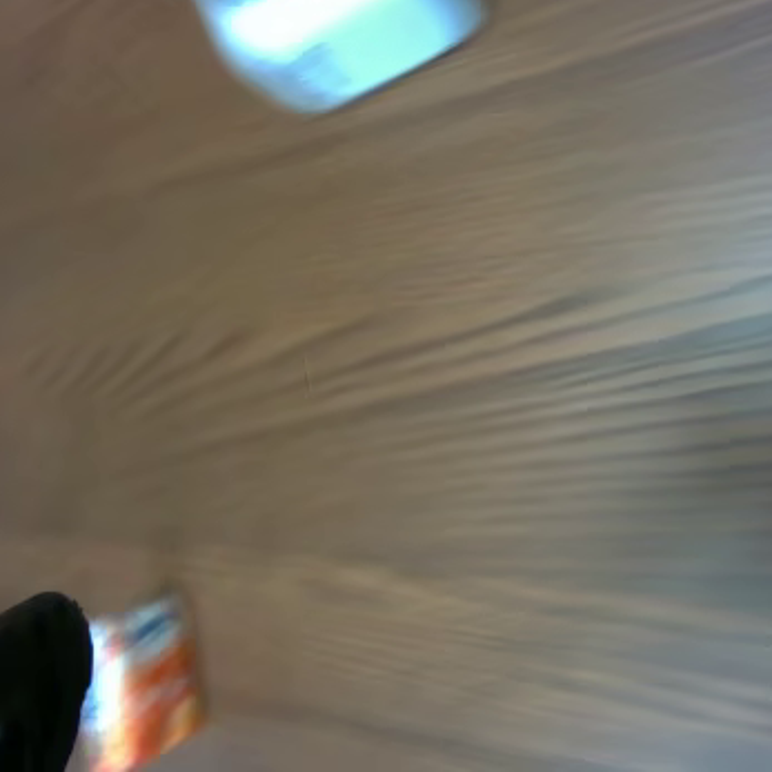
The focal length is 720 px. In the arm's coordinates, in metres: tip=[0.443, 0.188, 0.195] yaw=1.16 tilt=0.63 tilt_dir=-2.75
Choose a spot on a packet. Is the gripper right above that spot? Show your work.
Packet: pixel (145, 713)
Where the gripper would land: (689, 458)
Gap right in the image ≈ -0.256 m
Gap up in the image ≈ -0.142 m
Image right, in the arm's axes = (cos(yaw), sin(yaw)) = (cos(1.16), sin(1.16)) = (0.399, 0.917)
Image up, in the arm's axes = (-sin(yaw), cos(yaw)) = (-0.917, 0.399)
Move = gap right · image right + gap up · image up = -0.256 · (0.399, 0.917) + (-0.142) · (-0.917, 0.399) = (0.028, -0.291) m
Target = tip + move = (0.443, 0.188) + (0.028, -0.291) = (0.471, -0.103) m
Length of the move = √(0.028² + (-0.291)²) = 0.292 m
Lined up (within 0.02 m)? 0.292 ≥ 0.02, so no
